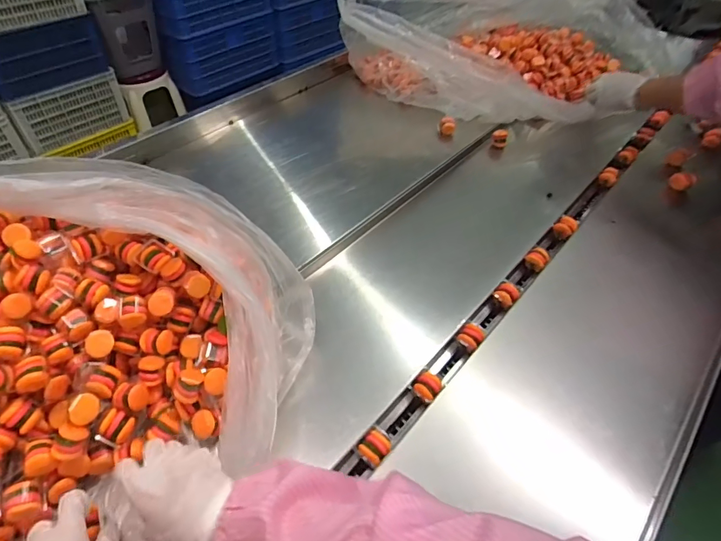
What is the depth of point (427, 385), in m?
0.543
